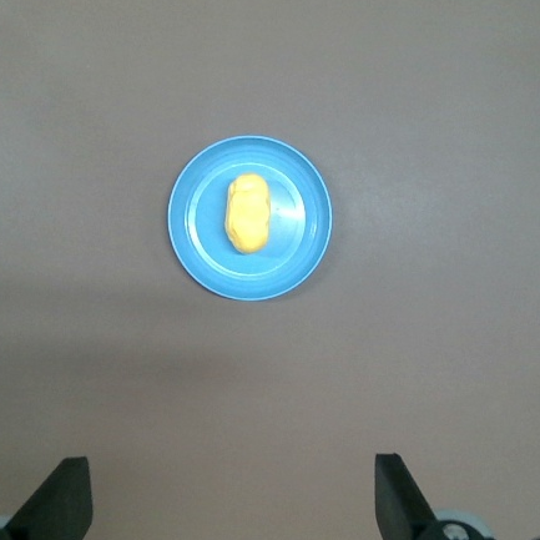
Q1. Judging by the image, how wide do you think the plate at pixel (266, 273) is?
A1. 19.6 cm

